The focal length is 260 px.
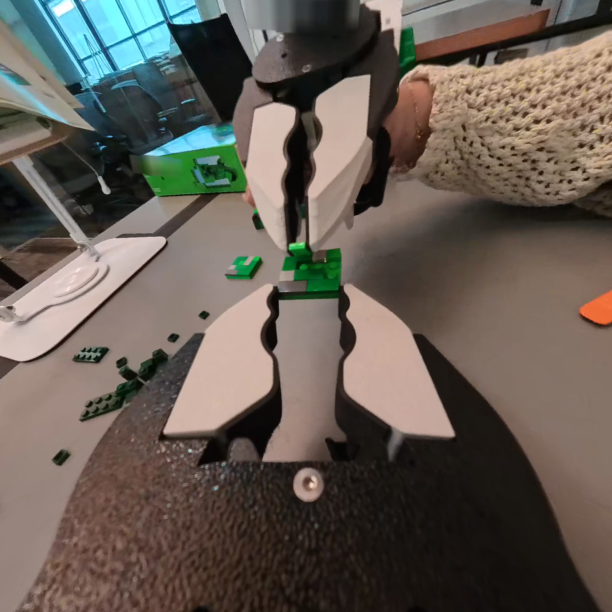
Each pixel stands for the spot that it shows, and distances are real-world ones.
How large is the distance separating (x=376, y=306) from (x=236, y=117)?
0.14 metres

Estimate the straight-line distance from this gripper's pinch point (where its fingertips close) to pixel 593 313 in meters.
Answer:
0.18

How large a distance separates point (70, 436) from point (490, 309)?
0.33m

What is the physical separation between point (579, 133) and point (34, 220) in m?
4.60

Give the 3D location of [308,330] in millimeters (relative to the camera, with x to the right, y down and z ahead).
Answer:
(2, 20, 213)

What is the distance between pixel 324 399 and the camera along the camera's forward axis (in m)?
0.17

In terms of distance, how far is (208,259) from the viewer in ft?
1.09

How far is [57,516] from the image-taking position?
0.16 meters

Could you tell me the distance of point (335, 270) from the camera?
5.39 inches

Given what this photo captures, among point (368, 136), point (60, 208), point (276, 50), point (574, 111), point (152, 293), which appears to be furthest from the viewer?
point (60, 208)

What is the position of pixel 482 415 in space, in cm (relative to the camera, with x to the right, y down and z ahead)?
(4.6, 2.8, 6.7)

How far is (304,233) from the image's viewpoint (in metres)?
0.31

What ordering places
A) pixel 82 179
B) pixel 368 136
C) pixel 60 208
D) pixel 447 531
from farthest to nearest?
1. pixel 82 179
2. pixel 60 208
3. pixel 368 136
4. pixel 447 531

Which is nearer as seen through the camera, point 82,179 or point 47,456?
point 47,456

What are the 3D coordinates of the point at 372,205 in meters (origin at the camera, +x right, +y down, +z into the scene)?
(0.044, -0.067, 0.171)

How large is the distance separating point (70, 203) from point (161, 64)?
7.345ft

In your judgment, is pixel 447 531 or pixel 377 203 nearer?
pixel 447 531

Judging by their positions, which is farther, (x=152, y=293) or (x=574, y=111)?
(x=152, y=293)

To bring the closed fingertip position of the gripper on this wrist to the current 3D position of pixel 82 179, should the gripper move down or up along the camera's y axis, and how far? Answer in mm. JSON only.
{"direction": "up", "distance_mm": 1145}

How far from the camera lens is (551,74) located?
0.573 ft

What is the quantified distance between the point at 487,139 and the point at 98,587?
288mm

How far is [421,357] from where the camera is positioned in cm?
8.4

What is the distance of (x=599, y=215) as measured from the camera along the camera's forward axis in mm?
227

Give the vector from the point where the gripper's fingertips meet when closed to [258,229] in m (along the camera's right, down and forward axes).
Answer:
(-0.067, -0.098, 0.213)

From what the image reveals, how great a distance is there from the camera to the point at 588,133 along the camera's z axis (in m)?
0.18

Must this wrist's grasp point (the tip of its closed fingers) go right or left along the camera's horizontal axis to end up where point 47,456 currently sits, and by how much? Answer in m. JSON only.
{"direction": "left", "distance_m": 0.189}

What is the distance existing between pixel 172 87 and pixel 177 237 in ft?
13.95
